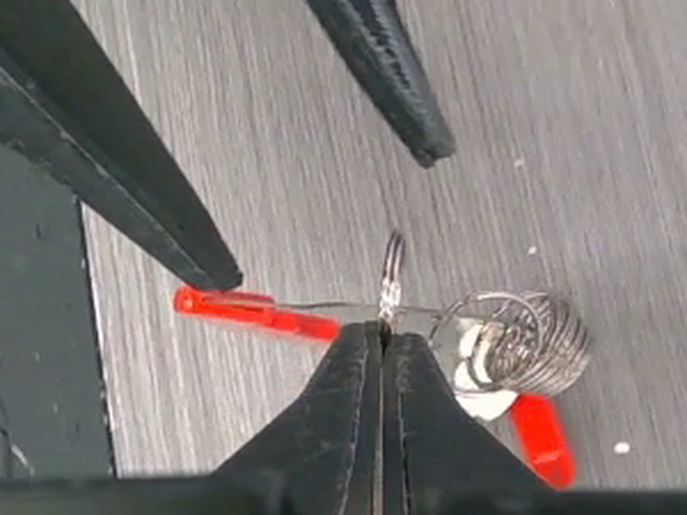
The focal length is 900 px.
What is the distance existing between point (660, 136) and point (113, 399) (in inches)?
9.23

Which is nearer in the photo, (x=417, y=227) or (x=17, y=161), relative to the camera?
(x=417, y=227)

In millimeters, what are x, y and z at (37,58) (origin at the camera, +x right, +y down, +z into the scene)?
(-47, -31, 140)

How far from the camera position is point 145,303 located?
0.357 m

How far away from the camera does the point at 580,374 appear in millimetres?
330

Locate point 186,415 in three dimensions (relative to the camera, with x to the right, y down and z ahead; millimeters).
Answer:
(-59, 60, 349)

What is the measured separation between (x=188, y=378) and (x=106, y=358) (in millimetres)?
34

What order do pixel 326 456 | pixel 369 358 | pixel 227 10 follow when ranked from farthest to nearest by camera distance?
1. pixel 227 10
2. pixel 369 358
3. pixel 326 456

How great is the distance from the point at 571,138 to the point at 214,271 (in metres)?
0.220

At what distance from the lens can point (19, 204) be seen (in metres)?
0.368

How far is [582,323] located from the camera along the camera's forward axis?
1.091ft

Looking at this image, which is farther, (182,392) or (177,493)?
(182,392)

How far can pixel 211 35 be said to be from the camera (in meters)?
0.367

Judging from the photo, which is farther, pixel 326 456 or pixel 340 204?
pixel 340 204

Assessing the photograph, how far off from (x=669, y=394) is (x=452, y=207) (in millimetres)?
107

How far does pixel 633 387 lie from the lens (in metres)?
0.328

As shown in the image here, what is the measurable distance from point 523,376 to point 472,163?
0.084m

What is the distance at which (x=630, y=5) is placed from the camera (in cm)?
34.5

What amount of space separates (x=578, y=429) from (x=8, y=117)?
25.2 centimetres

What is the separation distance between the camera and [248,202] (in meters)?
0.356

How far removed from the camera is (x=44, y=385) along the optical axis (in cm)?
35.8

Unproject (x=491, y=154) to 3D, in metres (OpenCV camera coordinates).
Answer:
(0.058, -0.040, 0.345)

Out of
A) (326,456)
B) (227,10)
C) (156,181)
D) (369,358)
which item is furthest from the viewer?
(227,10)
